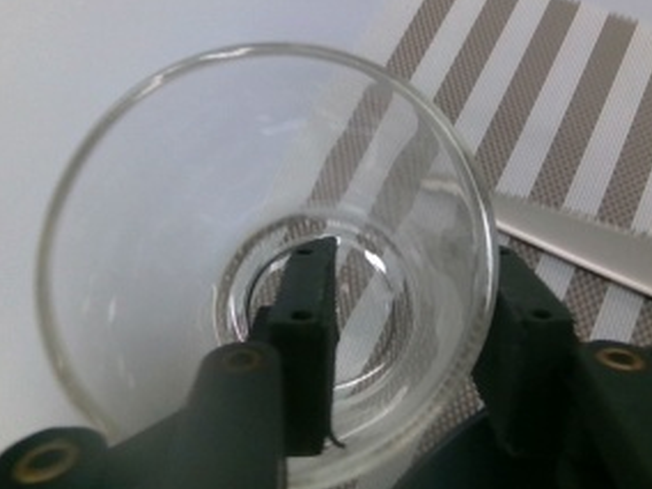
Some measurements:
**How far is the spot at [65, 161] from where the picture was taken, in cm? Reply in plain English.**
The distance between the lens and the spot at [65, 161] is 19.0 cm.

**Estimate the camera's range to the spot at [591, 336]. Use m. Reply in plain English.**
Measured from the camera, the spot at [591, 336] is 0.150 m away.

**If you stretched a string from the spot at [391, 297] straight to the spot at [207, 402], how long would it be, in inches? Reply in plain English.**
Measured point to point, the spot at [391, 297] and the spot at [207, 402] are 4.0 in apart.

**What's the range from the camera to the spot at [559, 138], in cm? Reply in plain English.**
Measured from the camera, the spot at [559, 138] is 17.2 cm away.

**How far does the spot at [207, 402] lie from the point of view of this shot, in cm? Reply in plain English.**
In camera coordinates, the spot at [207, 402] has a depth of 6.4 cm.

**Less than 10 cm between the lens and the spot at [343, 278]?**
no

